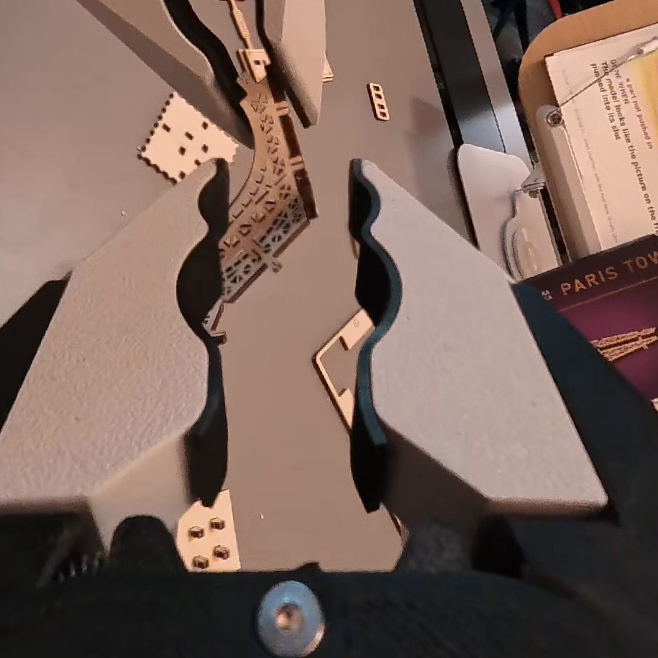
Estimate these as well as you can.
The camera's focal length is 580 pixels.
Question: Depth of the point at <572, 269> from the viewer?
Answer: The camera sees the point at <572, 269> at a depth of 38.8 centimetres.

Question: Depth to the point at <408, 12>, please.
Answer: The camera depth at the point at <408, 12> is 49.7 centimetres.

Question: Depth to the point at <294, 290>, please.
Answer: The distance from the camera to the point at <294, 290> is 32.8 centimetres.

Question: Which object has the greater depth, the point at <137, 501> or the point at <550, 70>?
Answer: Between the point at <137, 501> and the point at <550, 70>, the greater distance from the camera belongs to the point at <550, 70>.

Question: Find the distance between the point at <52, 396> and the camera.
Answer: The depth of the point at <52, 396> is 7.4 centimetres.

